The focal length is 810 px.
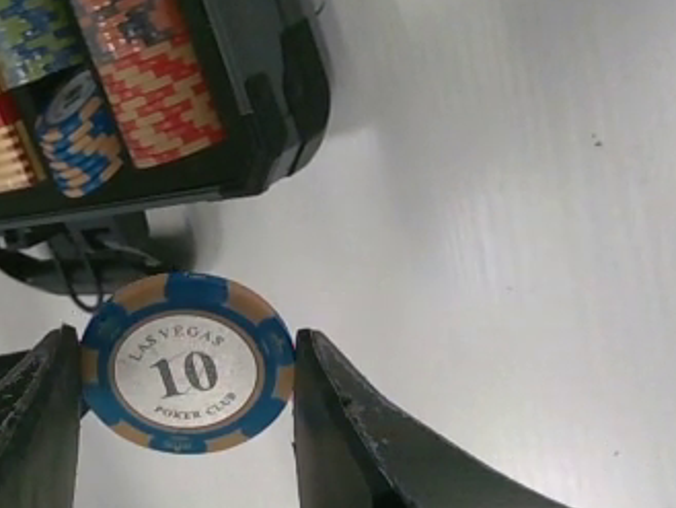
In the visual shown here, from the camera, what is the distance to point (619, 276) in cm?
27.0

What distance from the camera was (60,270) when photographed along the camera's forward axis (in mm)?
396

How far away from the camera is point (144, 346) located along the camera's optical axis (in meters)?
0.138

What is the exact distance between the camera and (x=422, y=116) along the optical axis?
0.923 feet

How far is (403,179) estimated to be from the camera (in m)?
0.296

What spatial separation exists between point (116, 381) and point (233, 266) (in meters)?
0.225

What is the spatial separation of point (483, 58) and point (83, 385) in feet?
0.609

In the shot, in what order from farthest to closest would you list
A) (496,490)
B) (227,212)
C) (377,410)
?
(227,212) → (377,410) → (496,490)

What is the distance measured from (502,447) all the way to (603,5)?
0.171m

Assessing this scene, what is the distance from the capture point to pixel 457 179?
0.935ft

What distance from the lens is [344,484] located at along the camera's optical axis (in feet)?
0.291

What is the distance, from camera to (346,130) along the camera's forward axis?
30.0cm

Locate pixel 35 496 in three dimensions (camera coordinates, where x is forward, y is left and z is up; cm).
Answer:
(8.3, 3.2, -2.6)

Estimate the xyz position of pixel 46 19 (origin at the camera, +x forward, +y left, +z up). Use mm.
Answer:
(270, 102, 83)

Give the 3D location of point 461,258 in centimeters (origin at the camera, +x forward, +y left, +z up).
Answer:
(29.8, -4.3, -0.1)

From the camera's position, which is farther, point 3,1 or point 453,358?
point 453,358

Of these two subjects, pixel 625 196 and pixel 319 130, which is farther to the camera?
pixel 319 130

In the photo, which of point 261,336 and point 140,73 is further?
point 140,73

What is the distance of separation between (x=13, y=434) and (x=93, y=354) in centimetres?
4.9

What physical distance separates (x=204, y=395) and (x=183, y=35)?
5.67 inches

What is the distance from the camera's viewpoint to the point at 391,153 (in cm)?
29.4

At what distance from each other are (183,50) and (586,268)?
5.81 inches

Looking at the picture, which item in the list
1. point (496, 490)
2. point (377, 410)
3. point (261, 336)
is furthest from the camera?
point (261, 336)
